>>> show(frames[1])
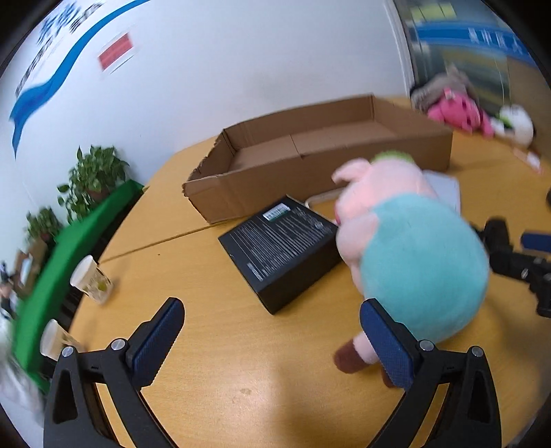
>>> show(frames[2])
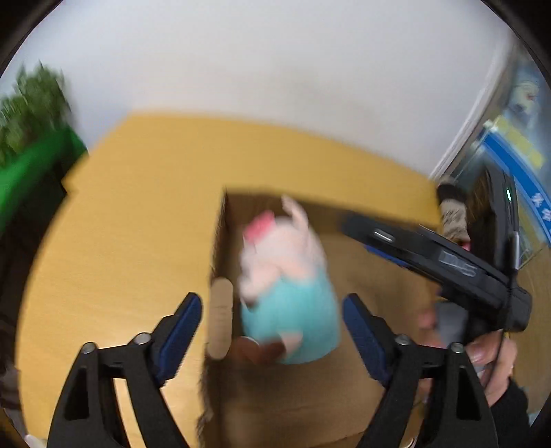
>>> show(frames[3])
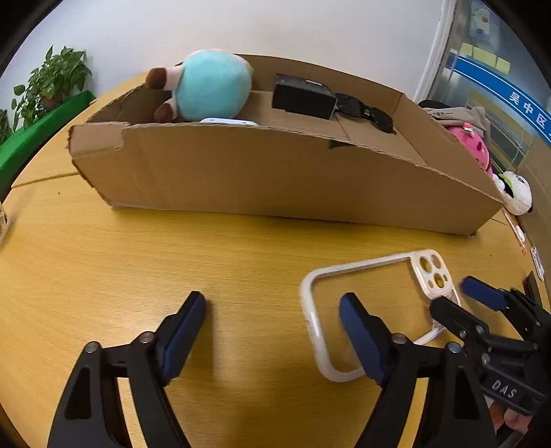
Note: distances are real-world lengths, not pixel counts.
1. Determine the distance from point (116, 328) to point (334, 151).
0.16 meters
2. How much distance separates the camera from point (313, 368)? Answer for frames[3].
I'd estimate 0.10 meters.
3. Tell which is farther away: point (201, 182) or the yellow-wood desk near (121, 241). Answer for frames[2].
Point (201, 182) is the more distant one.
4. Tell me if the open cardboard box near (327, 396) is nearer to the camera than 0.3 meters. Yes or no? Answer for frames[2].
Yes
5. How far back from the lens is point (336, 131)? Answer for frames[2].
Roughly 0.59 meters from the viewpoint.
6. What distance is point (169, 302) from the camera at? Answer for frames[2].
Looks like 0.21 meters.
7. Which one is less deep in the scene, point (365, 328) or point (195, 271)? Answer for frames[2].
Point (365, 328) is in front.
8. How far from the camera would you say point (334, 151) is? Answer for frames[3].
Estimated at 0.10 meters.
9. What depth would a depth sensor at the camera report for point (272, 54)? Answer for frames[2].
0.41 meters or so.
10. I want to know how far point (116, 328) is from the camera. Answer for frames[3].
Roughly 0.10 meters.
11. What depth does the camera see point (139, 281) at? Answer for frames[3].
Its depth is about 0.12 meters.
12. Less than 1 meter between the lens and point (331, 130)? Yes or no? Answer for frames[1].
Yes
